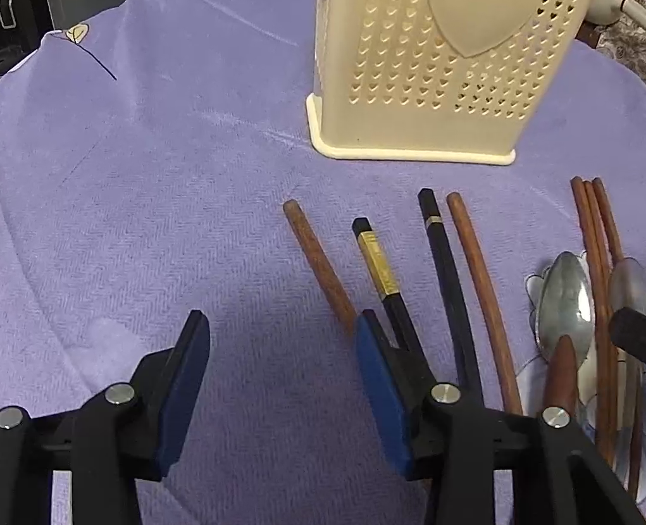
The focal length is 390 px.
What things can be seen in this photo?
Brown and black chopsticks, metal spoons, a cream holder with small holes, a purple cloth and black gripper jaws are in view.
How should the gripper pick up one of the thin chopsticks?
Gently, across its middle.
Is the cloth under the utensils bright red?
No, the cloth is purple.
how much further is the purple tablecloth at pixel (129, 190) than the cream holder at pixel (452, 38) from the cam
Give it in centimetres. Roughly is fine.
3 cm
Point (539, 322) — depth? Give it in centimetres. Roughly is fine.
16 cm
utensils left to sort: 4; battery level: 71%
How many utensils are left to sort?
4 utensils
